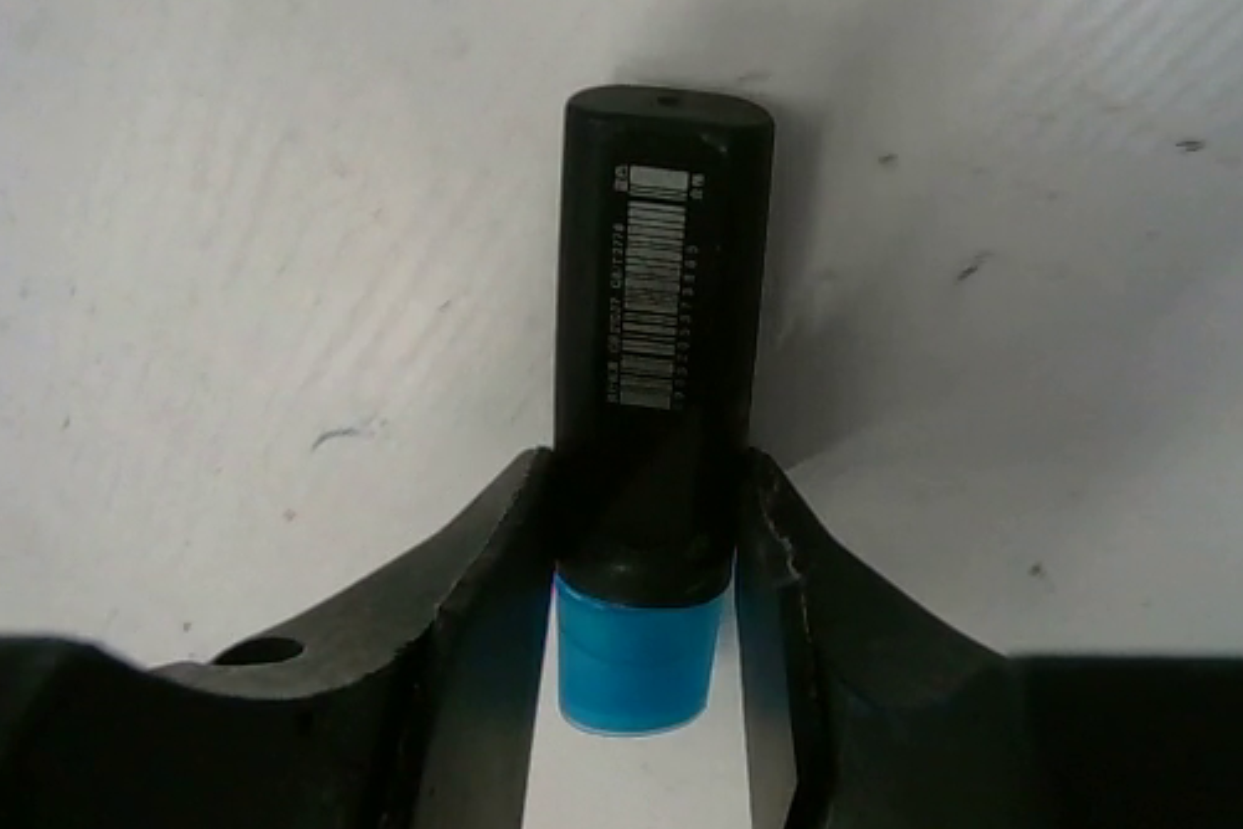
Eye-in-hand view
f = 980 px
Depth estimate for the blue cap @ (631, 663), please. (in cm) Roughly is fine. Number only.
15
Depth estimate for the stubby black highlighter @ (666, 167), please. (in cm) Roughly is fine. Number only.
11
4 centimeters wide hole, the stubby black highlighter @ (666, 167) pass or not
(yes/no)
yes
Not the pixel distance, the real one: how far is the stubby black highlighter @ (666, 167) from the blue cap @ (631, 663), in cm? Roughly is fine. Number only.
8
